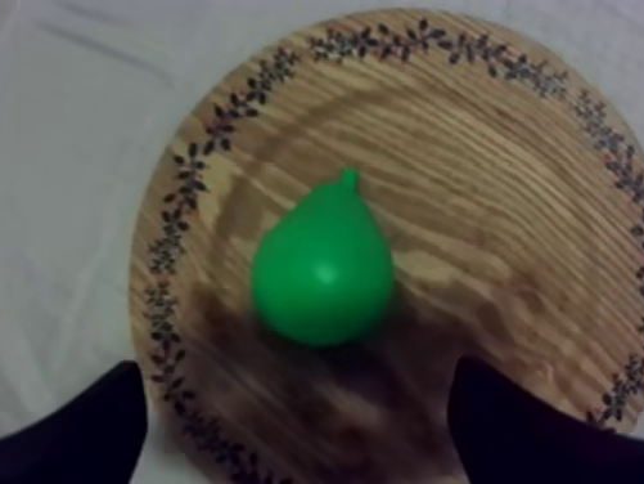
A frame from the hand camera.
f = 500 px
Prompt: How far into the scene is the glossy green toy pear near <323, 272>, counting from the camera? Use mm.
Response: 235 millimeters

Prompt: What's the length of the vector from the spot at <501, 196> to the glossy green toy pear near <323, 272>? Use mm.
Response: 117 millimeters

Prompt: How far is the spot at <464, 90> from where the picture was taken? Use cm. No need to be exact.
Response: 28 centimeters

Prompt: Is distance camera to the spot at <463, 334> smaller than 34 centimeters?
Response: Yes

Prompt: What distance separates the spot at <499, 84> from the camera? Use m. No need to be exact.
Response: 0.27 meters

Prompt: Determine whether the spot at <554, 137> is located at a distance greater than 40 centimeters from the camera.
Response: No

